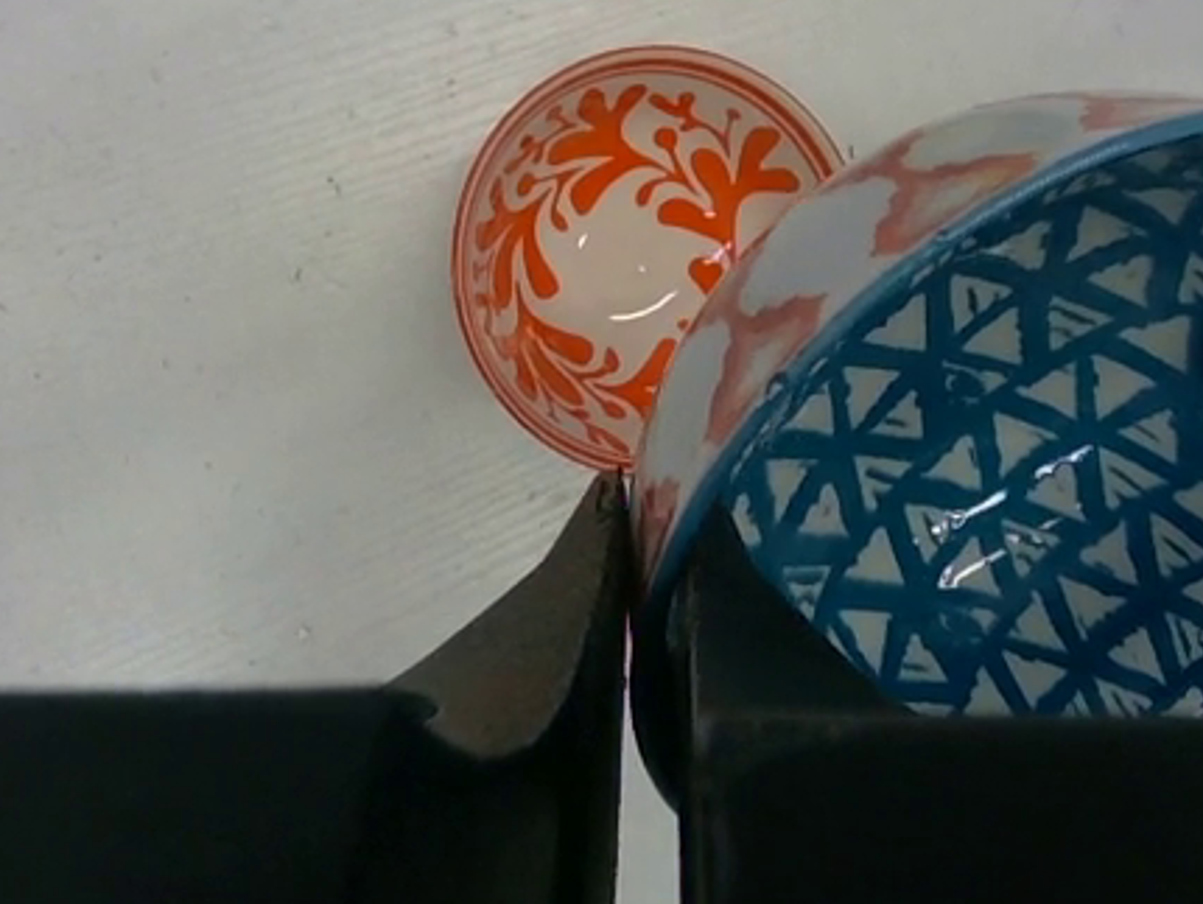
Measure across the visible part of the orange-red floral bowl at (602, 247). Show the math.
Physical size ≈ 10.5 cm
Edges: (493, 390), (729, 59)
Size in the image = √((729 - 493)² + (390 - 59)²) = 407 px
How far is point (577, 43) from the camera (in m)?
0.331
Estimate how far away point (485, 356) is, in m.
0.274
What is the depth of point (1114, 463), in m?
0.178
